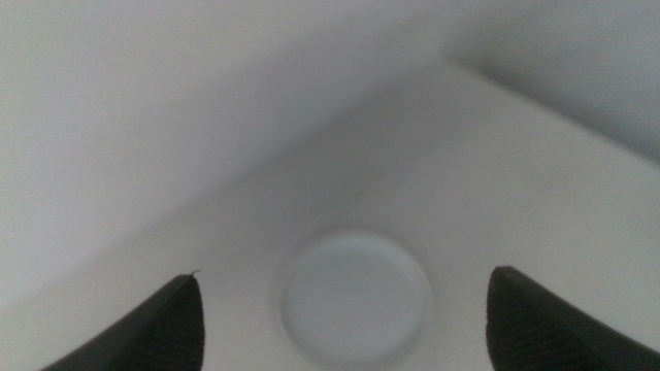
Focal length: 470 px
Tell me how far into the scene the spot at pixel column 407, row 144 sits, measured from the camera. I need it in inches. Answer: 30.5 inches
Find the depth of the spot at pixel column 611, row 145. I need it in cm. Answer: 72.7 centimeters
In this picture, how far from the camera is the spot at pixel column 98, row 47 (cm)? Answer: 51.0 centimeters
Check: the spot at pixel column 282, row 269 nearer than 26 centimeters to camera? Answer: no
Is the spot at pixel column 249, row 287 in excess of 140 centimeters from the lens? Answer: no
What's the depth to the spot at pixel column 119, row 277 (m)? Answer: 0.654 meters
